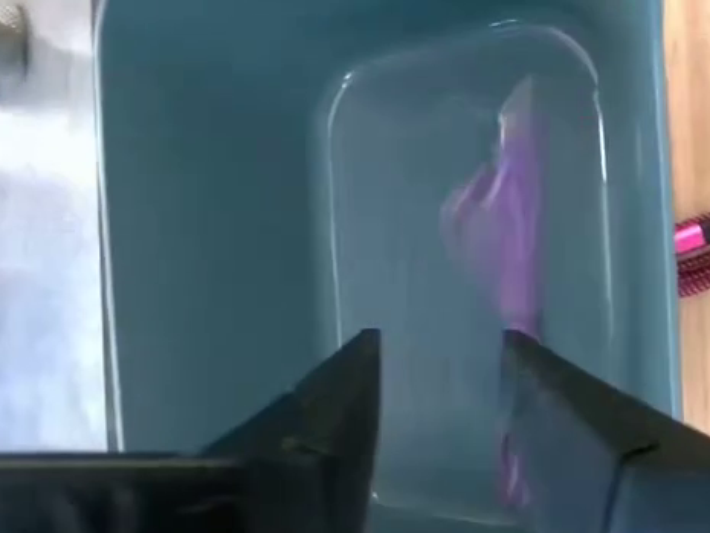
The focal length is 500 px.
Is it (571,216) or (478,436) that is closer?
(571,216)

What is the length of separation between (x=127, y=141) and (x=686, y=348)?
0.832 ft

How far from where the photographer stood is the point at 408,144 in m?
0.26

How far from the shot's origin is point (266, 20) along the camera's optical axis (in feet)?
0.76

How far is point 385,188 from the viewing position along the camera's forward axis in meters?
0.27

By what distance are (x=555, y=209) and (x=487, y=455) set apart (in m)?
0.13

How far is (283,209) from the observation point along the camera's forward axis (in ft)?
0.88

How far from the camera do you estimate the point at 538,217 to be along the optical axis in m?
0.23

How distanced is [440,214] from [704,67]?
5.25 inches

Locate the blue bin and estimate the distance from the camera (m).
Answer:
[190, 220], 0.228 m

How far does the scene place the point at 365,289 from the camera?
281 mm

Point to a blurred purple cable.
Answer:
[503, 234]

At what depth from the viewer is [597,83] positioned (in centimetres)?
21.3

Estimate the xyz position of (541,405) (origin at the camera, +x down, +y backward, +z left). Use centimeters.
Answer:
(2.3, -8.0, -3.1)

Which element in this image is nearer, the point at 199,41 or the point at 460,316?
the point at 199,41

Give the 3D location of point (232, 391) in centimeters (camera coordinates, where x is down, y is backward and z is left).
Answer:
(5.8, -23.7, 5.6)

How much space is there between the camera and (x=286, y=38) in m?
0.24

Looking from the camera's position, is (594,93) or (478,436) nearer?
(594,93)
